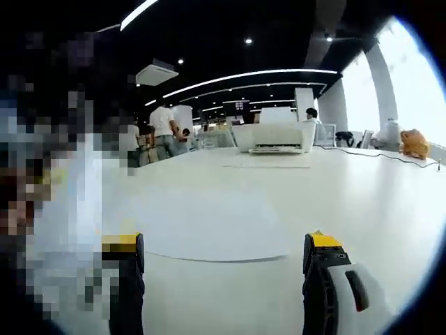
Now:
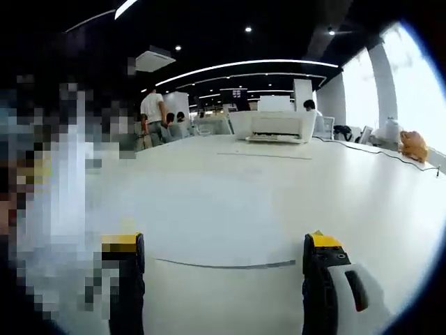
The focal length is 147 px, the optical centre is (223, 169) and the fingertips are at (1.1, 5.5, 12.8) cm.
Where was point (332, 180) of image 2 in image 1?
[331, 186]
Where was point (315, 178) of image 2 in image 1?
[314, 185]
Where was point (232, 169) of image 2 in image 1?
[237, 180]
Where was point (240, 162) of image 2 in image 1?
[243, 172]
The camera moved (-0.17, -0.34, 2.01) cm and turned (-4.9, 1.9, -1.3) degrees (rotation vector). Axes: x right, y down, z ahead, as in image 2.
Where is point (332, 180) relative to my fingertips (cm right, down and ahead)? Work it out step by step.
Same point in image 1: (331, 186)
Lens distortion: too large to triangulate
Depth ≈ 22.1 cm
Right of the camera ≈ 20.6 cm
Down from the camera ≈ 2.0 cm
From the fingertips = (right, down, depth) − fingertips = (20.6, 2.0, 22.1) − (1.1, 5.5, 12.8) = (19.5, -3.5, 9.3) cm
Is that point where the fingertips would close? no
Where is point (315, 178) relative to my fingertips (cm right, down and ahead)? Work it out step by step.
Same point in image 1: (314, 185)
Lens distortion: too large to triangulate
Depth ≈ 23.8 cm
Right of the camera ≈ 17.3 cm
Down from the camera ≈ 1.6 cm
From the fingertips = (right, down, depth) − fingertips = (17.3, 1.6, 23.8) − (1.1, 5.5, 12.8) = (16.2, -3.9, 11.0) cm
Is that point where the fingertips would close? no
